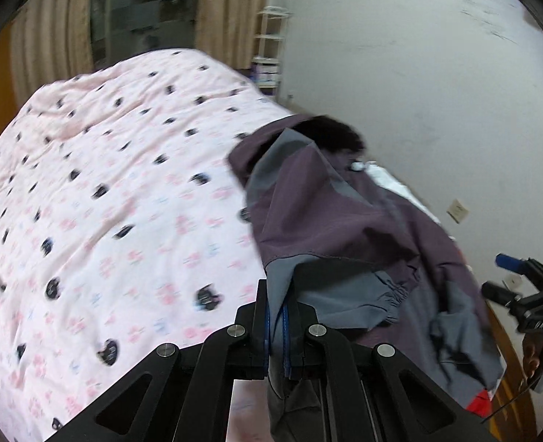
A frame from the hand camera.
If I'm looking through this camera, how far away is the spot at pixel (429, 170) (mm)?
866

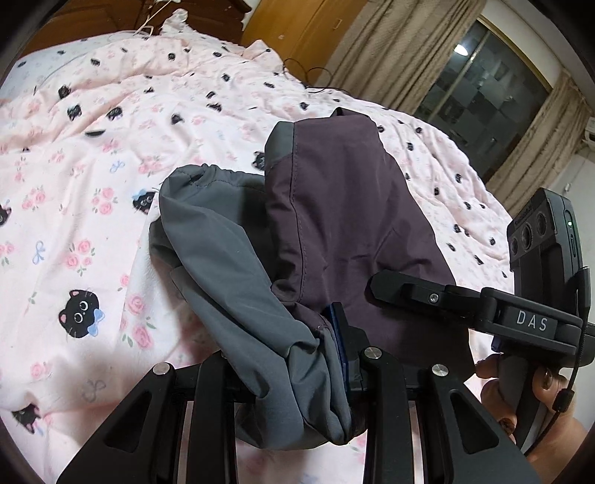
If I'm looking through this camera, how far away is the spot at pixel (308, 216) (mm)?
120

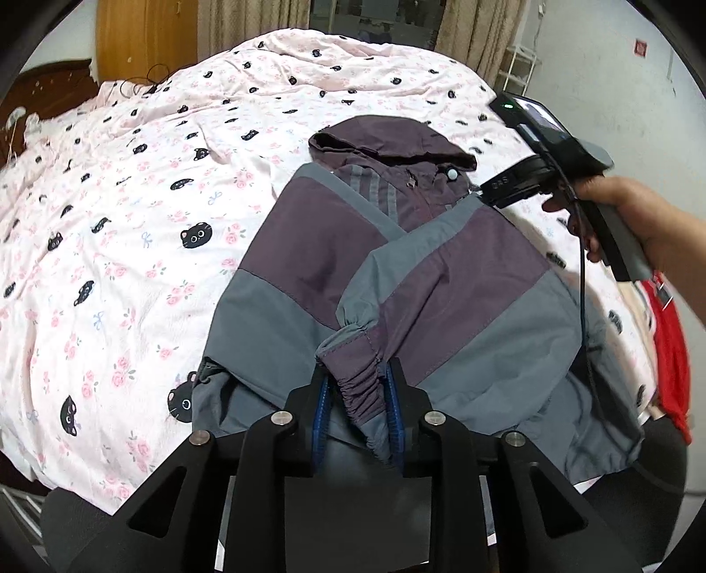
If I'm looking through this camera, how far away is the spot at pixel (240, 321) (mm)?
139

